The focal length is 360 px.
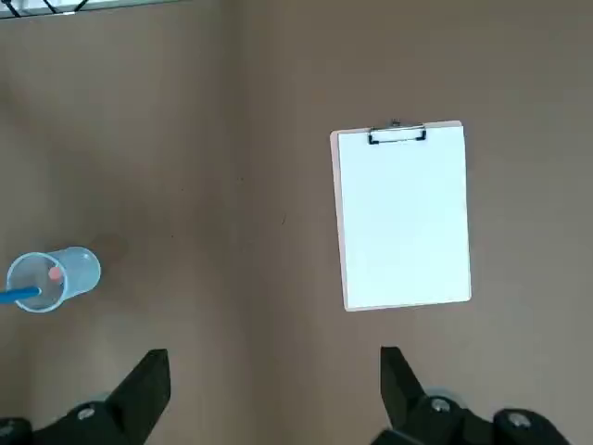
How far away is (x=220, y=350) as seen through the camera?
0.629m

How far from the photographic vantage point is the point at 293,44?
0.596m

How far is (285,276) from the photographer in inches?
24.46

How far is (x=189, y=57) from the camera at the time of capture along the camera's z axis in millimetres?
597

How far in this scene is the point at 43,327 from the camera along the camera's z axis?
24.68 inches

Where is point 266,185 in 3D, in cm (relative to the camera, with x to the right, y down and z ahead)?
(-5.3, -6.5, 61.1)

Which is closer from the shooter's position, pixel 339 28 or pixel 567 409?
pixel 339 28

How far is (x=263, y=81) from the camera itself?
23.62 inches

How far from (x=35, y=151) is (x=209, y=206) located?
312 mm

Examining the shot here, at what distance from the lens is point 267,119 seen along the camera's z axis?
0.604 metres

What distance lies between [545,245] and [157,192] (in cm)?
67.5

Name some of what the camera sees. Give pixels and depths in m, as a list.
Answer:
- white clipboard [403, 216]: 0.615 m

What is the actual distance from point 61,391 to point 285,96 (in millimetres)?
651

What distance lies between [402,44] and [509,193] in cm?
31.2

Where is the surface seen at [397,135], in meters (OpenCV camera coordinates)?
(0.168, -0.149, 0.605)

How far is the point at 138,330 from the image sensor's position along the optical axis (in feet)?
2.057

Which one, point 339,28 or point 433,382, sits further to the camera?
point 433,382
